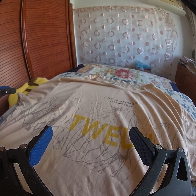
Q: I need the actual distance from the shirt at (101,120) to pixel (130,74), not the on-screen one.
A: roughly 106.1 centimetres
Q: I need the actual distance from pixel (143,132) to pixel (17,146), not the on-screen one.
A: roughly 26.8 centimetres
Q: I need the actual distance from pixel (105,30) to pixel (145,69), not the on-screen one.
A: roughly 112.8 centimetres
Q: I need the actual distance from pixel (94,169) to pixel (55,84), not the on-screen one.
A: roughly 31.9 centimetres
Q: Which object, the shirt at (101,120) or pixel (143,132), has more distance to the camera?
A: the shirt at (101,120)
